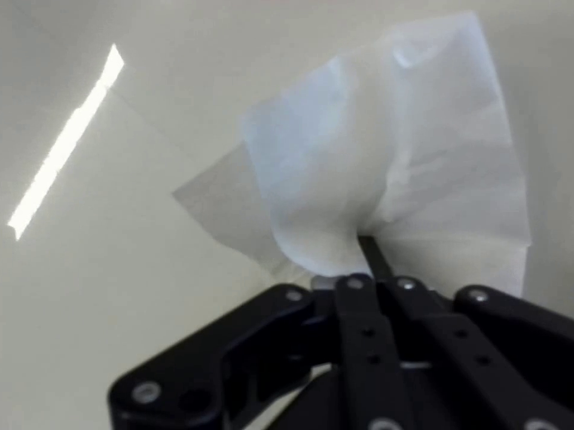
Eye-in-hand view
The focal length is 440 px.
In the actual world, the surface at x=210, y=31 is how far from the crumpled white napkin at x=443, y=137? Round it. -> 0.10 metres
Which object has the greater depth, the off-white table at x=67, y=311 or the crumpled white napkin at x=443, y=137? -> the off-white table
camera to the surface at x=210, y=31 distance pls
Round it. -> 0.17 metres
Checking: how far is the surface at x=202, y=187 from my camera right now? Round it. -> 0.18 metres
From the camera's viewpoint, is the surface at x=8, y=276 closer in than the surface at x=262, y=155? Write 1 for yes and 0 for no. -> 0
What's the depth of the surface at x=491, y=267 in this frame? Round it. -> 0.17 metres
camera to the surface at x=222, y=158 distance pls
Round it. -> 0.18 metres
If you measured straight from the surface at x=8, y=276 to the off-white table at x=67, y=311 with a ruler, what would you get? Round it. -> 0.04 metres
